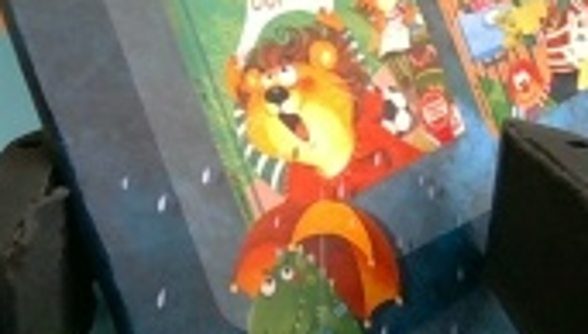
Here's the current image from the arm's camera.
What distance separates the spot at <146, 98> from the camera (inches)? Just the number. 3.3
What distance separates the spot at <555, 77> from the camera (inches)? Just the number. 4.7
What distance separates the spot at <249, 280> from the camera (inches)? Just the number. 3.4
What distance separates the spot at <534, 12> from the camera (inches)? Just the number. 4.6
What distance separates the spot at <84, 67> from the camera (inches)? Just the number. 3.2
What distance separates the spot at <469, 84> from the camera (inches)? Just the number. 4.2
